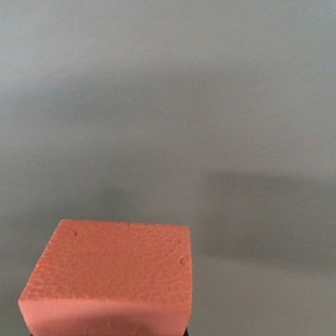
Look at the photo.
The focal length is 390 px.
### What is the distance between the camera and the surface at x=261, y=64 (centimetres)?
Maybe 24.5 cm.

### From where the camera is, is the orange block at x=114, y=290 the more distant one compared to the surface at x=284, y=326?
no

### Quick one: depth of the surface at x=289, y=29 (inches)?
Its depth is about 9.3 in.

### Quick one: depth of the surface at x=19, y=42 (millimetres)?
267 mm.

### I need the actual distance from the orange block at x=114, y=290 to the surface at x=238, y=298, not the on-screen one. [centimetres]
19.5 cm or so.

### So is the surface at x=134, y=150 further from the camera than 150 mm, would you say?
yes

